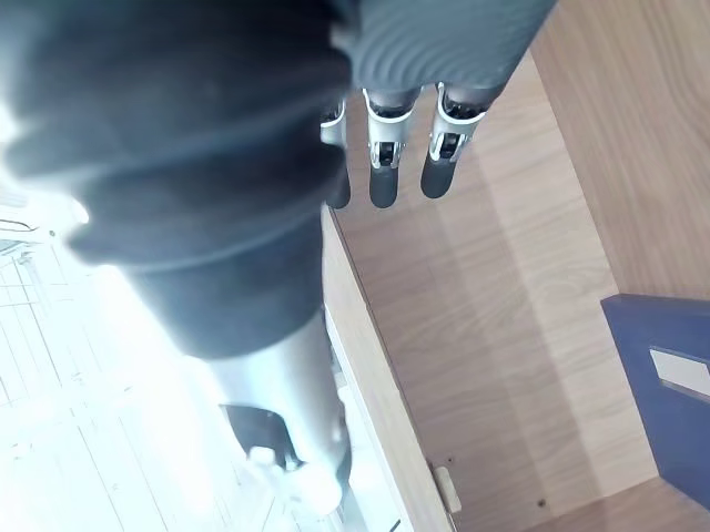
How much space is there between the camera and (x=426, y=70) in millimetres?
78

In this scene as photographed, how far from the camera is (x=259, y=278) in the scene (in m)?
0.06

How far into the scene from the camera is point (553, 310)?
40.6 cm

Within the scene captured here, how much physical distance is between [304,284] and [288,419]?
32 millimetres

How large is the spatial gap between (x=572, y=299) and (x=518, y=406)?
5.70 inches

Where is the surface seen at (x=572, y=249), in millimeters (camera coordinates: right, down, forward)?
(273, -35, 402)

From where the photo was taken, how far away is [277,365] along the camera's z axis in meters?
0.07

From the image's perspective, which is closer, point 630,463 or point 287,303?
point 287,303

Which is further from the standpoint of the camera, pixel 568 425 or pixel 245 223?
pixel 568 425

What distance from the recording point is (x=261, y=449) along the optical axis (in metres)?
0.08

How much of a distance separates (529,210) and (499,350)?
17.4 cm

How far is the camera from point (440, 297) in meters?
0.41

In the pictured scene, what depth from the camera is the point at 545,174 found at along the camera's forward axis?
399 mm

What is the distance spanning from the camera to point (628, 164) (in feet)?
1.07

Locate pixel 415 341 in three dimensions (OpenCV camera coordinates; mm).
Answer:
(87, 77, 412)

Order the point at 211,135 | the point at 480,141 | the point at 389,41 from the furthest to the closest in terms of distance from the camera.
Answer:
the point at 480,141
the point at 389,41
the point at 211,135

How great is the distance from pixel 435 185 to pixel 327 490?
0.14m
